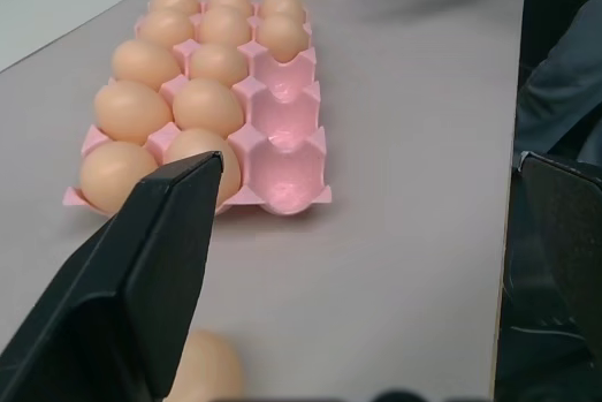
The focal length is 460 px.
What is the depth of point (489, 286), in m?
0.23
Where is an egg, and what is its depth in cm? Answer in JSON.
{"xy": [130, 111], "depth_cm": 25.2}
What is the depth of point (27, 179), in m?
0.26
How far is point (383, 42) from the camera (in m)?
0.40
